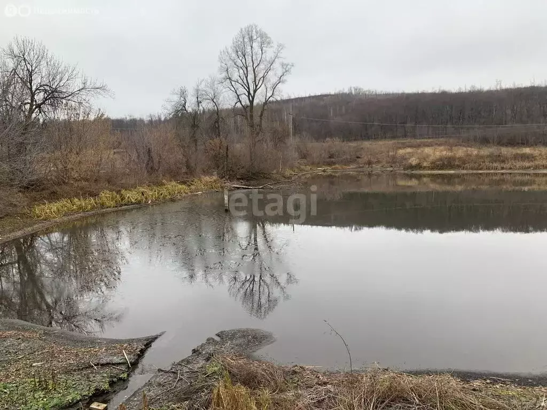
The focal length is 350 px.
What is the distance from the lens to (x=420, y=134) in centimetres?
7119

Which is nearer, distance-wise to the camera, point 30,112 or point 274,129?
point 30,112

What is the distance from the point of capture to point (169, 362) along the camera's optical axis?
4812 millimetres

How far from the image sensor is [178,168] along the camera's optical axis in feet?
84.4

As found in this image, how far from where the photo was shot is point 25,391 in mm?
3834

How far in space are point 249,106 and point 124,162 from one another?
16002 mm

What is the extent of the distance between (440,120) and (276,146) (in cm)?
5626

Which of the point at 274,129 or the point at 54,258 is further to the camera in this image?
the point at 274,129

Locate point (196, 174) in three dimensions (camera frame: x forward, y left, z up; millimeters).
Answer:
(27031, 5882, 2357)

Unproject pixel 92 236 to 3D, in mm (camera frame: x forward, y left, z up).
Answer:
(12375, 6370, -1098)

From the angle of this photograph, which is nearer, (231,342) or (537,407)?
(537,407)

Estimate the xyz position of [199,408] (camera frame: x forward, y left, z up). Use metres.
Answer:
(3.45, 0.72, -2.00)

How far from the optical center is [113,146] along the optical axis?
21.4 meters

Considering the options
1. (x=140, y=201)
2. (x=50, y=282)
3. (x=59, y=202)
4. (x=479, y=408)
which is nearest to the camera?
(x=479, y=408)

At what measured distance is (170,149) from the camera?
25.4m

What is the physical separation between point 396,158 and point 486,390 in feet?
162

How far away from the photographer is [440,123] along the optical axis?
250 feet

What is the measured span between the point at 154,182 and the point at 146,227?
929cm

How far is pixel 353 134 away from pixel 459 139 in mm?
20474

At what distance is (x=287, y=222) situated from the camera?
14.6 meters

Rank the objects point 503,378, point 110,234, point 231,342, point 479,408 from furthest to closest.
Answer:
point 110,234, point 231,342, point 503,378, point 479,408

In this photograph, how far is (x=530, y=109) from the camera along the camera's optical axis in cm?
7169

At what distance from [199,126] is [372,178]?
60.1 feet
